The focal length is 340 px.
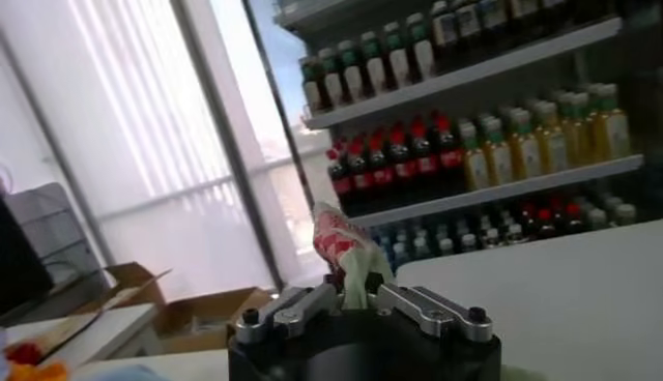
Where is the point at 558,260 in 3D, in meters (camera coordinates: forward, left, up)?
(0.472, -0.317, -0.090)

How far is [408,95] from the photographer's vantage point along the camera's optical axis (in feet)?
3.390

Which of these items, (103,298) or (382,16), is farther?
(103,298)

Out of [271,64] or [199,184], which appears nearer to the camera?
[271,64]

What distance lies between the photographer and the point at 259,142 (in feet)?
6.297

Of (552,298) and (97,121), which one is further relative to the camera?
(97,121)

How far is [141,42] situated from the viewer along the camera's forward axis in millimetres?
1913

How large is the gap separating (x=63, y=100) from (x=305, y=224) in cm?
171.4

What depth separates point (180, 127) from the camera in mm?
2021

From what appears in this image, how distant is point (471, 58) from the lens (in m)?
0.995

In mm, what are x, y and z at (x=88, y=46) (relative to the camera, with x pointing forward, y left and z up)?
(1989, 1427, 880)

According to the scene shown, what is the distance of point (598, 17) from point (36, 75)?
2.835 meters

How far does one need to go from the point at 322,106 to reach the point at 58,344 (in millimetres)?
1103

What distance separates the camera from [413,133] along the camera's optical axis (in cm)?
107.8

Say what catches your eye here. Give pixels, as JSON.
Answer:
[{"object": "fabric", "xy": [347, 254]}]

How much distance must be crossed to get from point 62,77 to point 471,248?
2494 millimetres

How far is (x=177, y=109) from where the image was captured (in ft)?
6.526

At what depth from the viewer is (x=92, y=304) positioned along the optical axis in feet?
7.303
